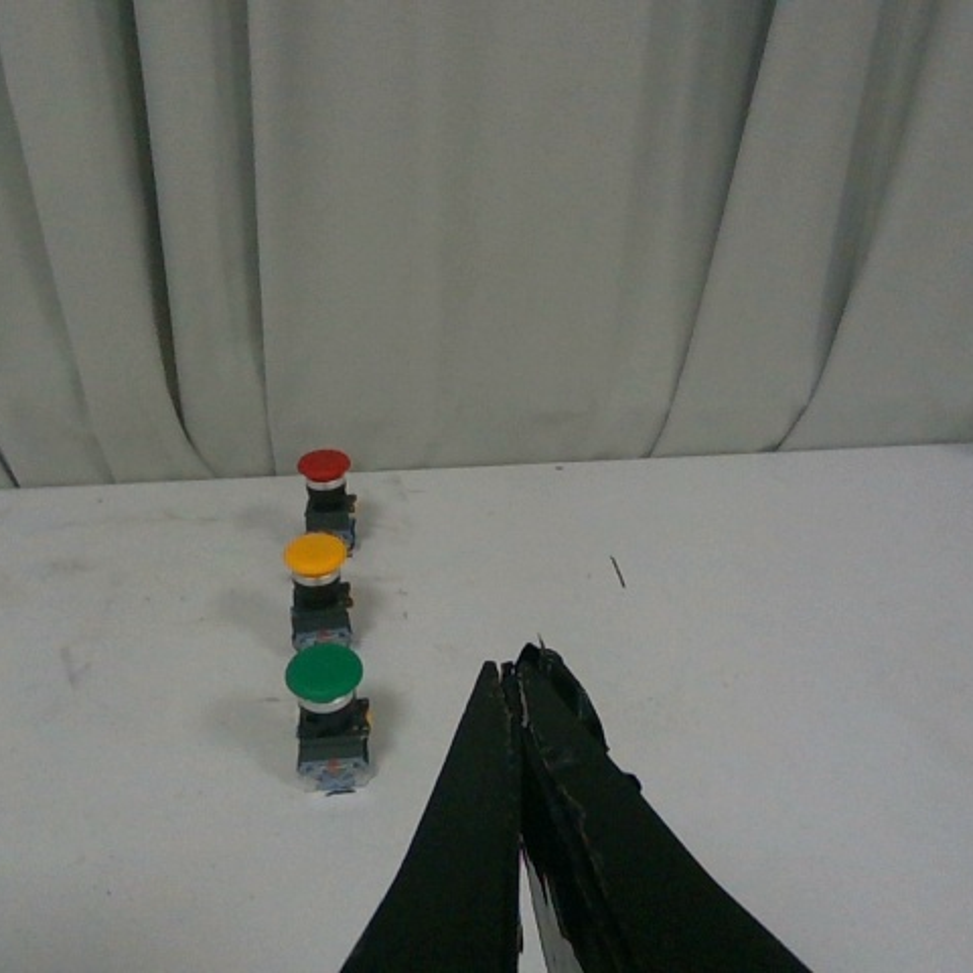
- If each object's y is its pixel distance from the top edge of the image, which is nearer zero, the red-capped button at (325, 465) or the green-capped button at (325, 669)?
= the red-capped button
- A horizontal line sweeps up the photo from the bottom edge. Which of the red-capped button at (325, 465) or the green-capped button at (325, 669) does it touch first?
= the green-capped button
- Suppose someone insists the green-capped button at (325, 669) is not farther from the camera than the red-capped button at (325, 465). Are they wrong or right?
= right
